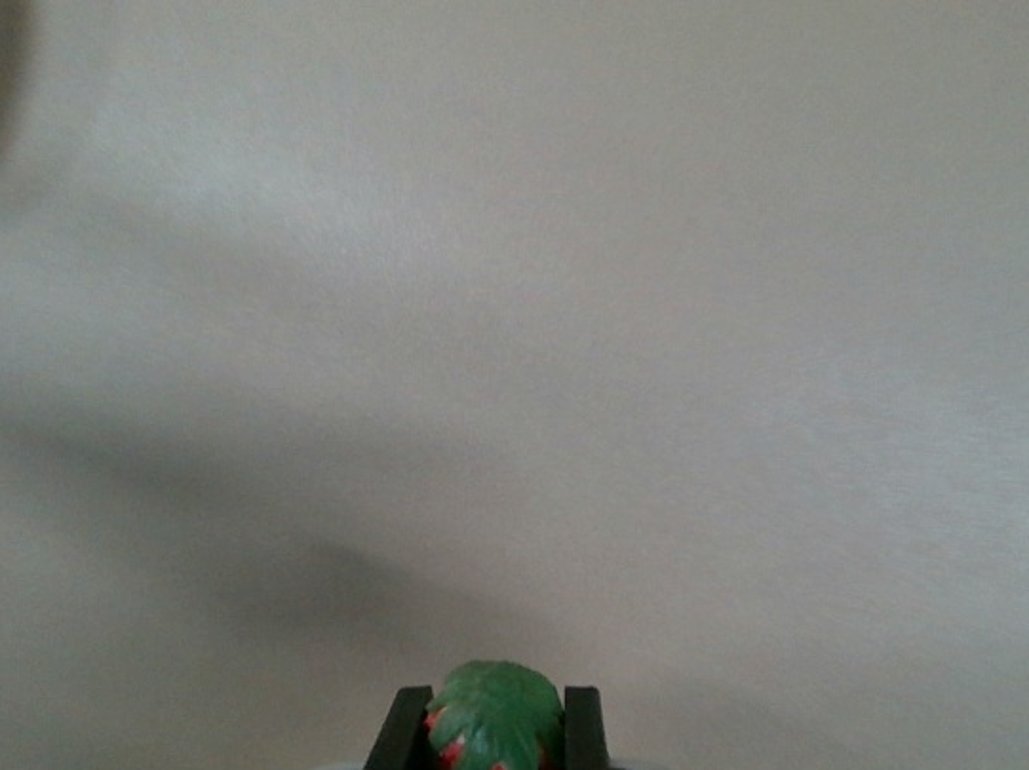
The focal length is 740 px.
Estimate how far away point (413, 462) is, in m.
0.27
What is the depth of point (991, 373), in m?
0.25
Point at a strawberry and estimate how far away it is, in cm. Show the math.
Pixel: (493, 721)
Opposite edges: (435, 750), (562, 747)
Span in the image = √((562 - 435)² + (750 - 747)²) = 127 px
Physical span ≈ 2.4 cm
Distance = focal length · physical span / span in the image = 740 · 2.4 / 127 = 14.0 cm
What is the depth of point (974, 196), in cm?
25.1
